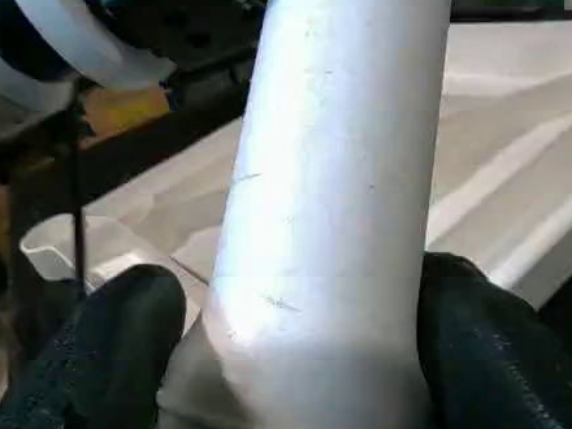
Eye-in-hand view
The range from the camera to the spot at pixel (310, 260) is 8.3 centimetres.
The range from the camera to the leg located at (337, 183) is 8.8 centimetres.
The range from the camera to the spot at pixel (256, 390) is 7.4 centimetres.
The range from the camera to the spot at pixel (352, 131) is 9.1 centimetres.
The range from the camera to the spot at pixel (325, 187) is 8.7 centimetres.
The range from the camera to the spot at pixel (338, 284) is 8.2 centimetres.
